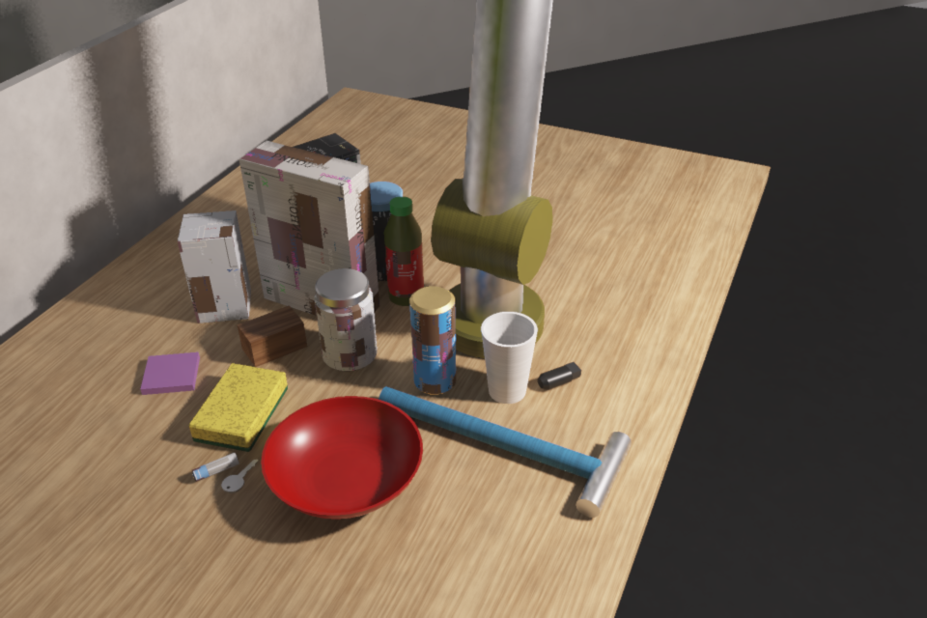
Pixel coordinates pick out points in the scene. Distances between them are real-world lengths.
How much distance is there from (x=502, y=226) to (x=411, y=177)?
519 millimetres

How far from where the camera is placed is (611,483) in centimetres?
95.5

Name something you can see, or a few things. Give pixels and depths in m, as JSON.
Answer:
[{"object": "battery", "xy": [214, 466], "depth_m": 0.984}, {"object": "cup", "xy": [508, 358], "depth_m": 1.024}]

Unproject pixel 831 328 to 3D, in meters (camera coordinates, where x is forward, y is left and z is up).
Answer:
(2.532, -1.061, -0.057)

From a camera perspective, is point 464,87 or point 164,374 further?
point 464,87

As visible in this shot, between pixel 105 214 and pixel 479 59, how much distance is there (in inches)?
27.62

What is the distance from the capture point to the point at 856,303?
103.36 inches

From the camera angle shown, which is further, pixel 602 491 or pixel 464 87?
pixel 464 87

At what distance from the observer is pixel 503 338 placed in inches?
42.45

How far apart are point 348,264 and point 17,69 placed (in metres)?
2.556

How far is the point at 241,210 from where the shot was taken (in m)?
1.442

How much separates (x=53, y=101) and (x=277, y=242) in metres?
0.380

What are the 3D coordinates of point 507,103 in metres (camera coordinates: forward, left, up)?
(0.984, -0.049, 0.230)

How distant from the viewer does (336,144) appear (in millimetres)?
1234

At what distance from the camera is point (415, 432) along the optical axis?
98.5cm

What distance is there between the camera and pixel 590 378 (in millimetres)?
1115

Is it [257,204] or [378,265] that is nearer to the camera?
[257,204]

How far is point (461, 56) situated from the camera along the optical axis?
3.783 m
